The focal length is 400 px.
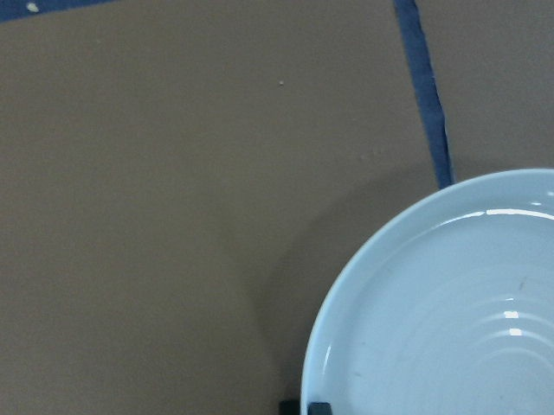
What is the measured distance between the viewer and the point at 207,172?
0.157 metres

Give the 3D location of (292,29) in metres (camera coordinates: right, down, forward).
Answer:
(0.006, -0.072, 0.162)

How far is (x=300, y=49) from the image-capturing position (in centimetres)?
16.2

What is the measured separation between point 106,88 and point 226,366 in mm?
117

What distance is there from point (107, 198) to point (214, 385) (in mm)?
84

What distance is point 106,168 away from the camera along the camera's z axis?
155 millimetres

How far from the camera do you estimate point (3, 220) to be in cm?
14.7

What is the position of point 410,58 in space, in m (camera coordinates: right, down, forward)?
(0.056, -0.063, 0.168)

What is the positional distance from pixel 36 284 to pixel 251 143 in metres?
0.097

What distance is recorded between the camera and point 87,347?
15.3 centimetres

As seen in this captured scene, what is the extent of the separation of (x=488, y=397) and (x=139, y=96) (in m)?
0.183

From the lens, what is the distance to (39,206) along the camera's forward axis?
0.150m

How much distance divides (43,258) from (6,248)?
0.013 m

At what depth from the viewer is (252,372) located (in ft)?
0.524

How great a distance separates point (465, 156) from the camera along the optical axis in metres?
0.171

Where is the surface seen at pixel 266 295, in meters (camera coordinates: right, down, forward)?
(-0.004, 0.034, 0.161)

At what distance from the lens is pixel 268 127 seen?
0.526 ft

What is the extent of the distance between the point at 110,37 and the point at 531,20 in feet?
0.571
